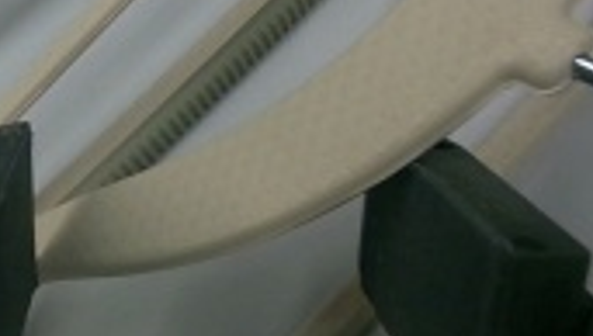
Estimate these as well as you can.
Is the spot at (x=525, y=105) farther from the camera than the spot at (x=417, y=268), or is it the other way around?

the spot at (x=525, y=105)

The spot at (x=230, y=98) vs the spot at (x=490, y=237): how much deeper into the scene is the first? Roughly is fine.

7 cm

Which is the far one, the spot at (x=19, y=12) or the spot at (x=102, y=178)?

the spot at (x=19, y=12)

how far away is the spot at (x=53, y=133) from the camera in this shot
Roughly is fine.

16 cm

If you stretched a string from the spot at (x=19, y=12) straight to the spot at (x=102, y=178), how long would it be? Roughly is fine.

6 cm

Roughly how far is the spot at (x=53, y=133) from the spot at (x=417, y=268) in the actual scene? Roughly is fine.

10 cm

